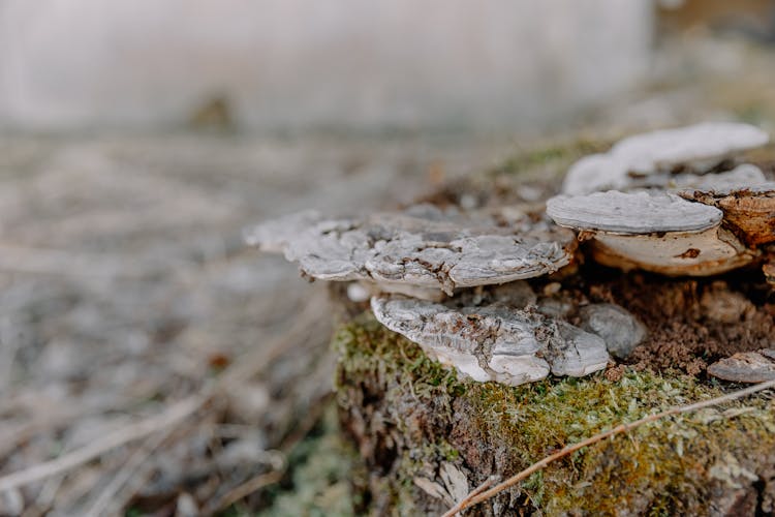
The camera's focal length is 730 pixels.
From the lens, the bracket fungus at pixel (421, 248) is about 32.3 centimeters away.
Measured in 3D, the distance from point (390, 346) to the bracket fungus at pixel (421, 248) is 7.6 centimeters.
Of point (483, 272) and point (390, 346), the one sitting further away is point (390, 346).
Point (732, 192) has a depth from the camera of 30.6 centimeters.
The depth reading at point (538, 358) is 30.7 centimeters.
